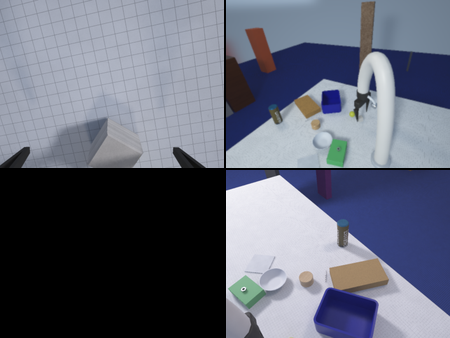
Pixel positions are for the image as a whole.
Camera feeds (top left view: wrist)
depth reading for the point at 79,39: 6.0 in
direct distance the block at 115,147–the point at 168,161: 2.4 in
camera-to-point at 205,45 distance: 6.0 in
range to the block at 115,147: 5.4 in
